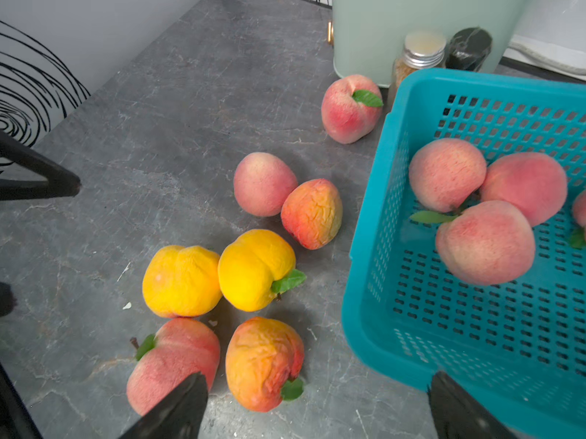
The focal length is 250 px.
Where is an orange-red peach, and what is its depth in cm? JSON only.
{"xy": [263, 363], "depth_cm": 20.4}
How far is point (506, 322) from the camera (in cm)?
24.9
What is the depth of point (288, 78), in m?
0.418
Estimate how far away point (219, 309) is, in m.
0.290
